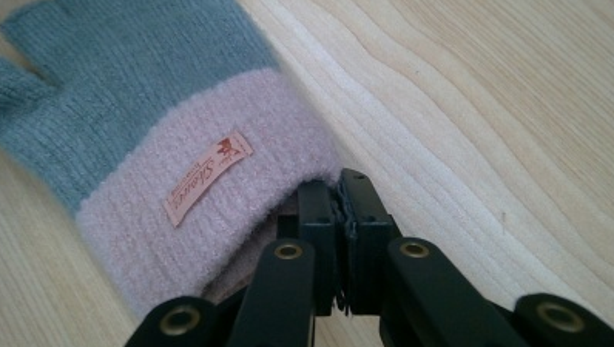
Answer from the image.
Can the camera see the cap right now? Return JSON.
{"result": false}
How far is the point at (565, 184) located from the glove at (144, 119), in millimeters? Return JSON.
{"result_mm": 186}
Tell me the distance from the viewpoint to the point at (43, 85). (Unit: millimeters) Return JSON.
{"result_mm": 143}
